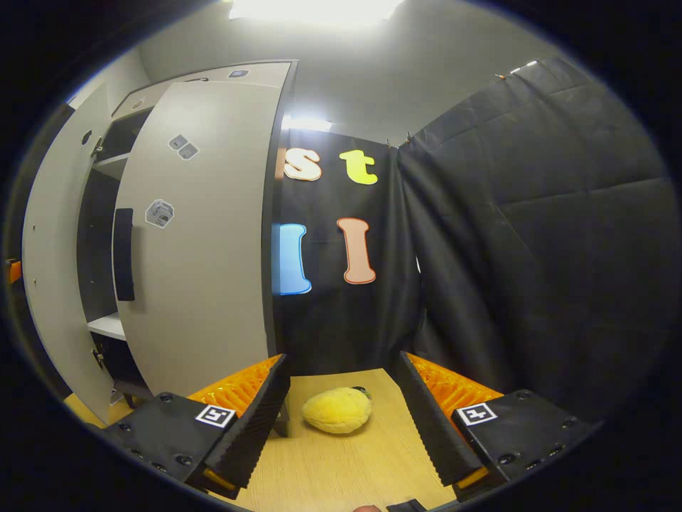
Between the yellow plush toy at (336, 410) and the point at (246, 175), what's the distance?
64.0 cm
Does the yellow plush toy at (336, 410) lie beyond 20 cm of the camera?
yes
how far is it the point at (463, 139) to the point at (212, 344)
109.5 cm
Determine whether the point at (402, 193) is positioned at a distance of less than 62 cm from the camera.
no
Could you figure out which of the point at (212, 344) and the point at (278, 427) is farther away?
the point at (278, 427)
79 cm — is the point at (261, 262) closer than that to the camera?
yes
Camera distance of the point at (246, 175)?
34.8 cm
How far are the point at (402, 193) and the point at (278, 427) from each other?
126.4 cm
